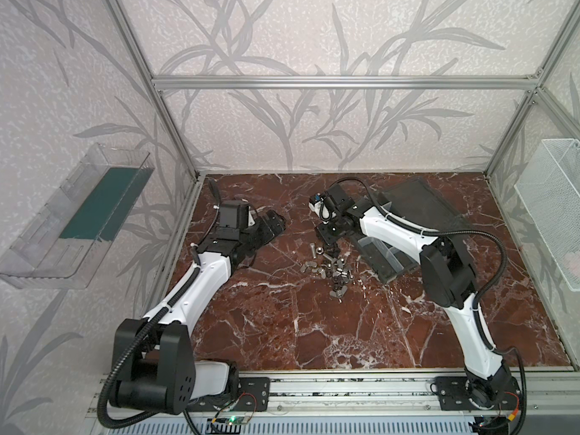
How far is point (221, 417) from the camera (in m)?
0.722
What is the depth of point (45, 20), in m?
0.628
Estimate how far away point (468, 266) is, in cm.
60.1
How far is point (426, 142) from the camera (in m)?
1.183
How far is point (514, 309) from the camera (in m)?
0.898
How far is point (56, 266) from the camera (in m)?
0.613
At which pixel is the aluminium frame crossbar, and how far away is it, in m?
(176, 81), 0.962 m
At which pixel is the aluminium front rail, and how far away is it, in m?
(286, 395), 0.766 m
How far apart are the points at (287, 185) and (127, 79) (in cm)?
59.8
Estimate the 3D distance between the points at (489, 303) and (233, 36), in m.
1.067
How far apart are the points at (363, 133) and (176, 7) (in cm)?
67.9
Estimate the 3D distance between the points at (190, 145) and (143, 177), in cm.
45.0
